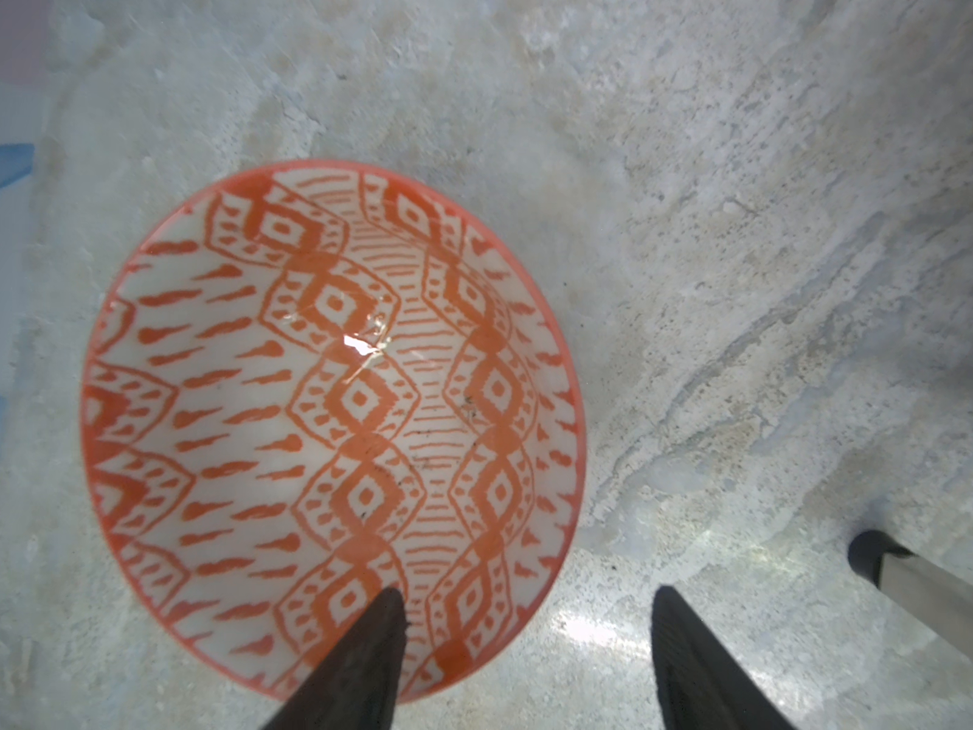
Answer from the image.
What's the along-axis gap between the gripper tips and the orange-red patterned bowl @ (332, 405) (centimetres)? 5.8 centimetres.
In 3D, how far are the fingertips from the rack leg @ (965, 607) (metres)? 0.112 metres.
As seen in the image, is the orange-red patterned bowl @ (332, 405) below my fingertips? No.
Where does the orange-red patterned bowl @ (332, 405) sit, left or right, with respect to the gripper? Left.
